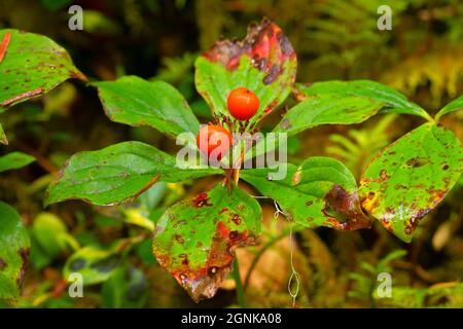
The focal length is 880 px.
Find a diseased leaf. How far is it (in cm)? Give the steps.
Pixel: (117, 173)
Endpoints: (49, 185), (218, 169)
Span in the image = sqrt((218 - 49)^2 + (185 - 169)^2) = 170 px
Actual span: about 4.0 cm
Distance from the camera = focal length * actual span / span in the image = 880 * 4.0 / 170 = 20.7 cm
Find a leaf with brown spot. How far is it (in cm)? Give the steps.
Pixel: (344, 105)
Endpoints: (284, 115), (420, 107)
Span in the image = sqrt((420 - 284)^2 + (115 - 107)^2) = 136 px
Actual span: about 3.4 cm
Distance from the camera = focal length * actual span / span in the image = 880 * 3.4 / 136 = 22.0 cm
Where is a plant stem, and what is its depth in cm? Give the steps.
Pixel: (239, 286)
Endpoints: (235, 258), (243, 307)
Span in the image = sqrt((243 - 235)^2 + (307 - 258)^2) = 50 px
Actual span: about 1.3 cm
Distance from the camera = focal length * actual span / span in the image = 880 * 1.3 / 50 = 22.9 cm
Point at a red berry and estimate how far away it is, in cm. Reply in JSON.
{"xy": [214, 141], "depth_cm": 19.9}
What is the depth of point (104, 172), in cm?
20.9
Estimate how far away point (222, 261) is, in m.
0.192
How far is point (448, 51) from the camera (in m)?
0.339
